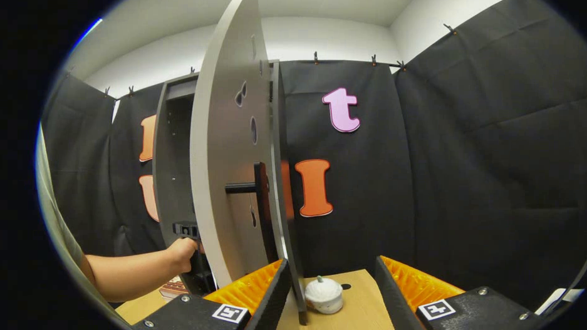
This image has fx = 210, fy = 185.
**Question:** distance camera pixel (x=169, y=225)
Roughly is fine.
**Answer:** 514 mm.

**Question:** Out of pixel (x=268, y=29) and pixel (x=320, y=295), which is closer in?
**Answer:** Pixel (x=320, y=295).

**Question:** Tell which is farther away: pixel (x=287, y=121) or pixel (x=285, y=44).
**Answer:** Pixel (x=285, y=44).

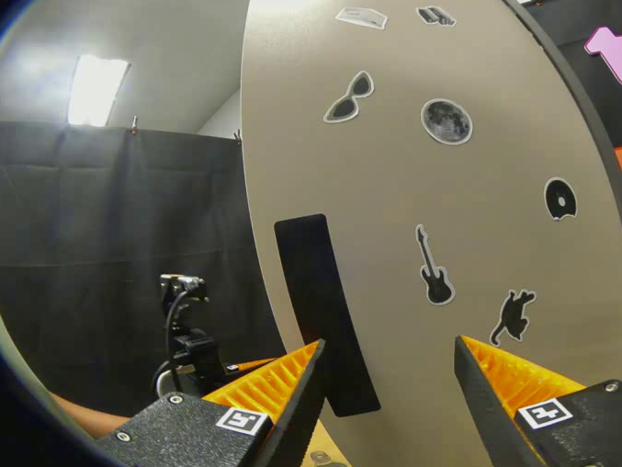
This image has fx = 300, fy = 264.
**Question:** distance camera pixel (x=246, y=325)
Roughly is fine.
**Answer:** 1346 mm.

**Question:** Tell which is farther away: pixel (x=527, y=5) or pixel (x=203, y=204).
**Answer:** Pixel (x=203, y=204).

